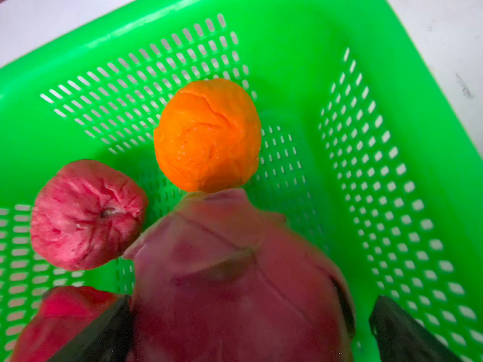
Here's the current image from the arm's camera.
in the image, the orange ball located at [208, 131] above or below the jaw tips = Above.
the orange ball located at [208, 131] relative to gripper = Left by 26 mm, then up by 45 mm, then forward by 68 mm.
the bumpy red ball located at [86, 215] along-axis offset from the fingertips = 62 mm.
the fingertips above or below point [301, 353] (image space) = Above.
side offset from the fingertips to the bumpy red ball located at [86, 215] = Left by 106 mm.
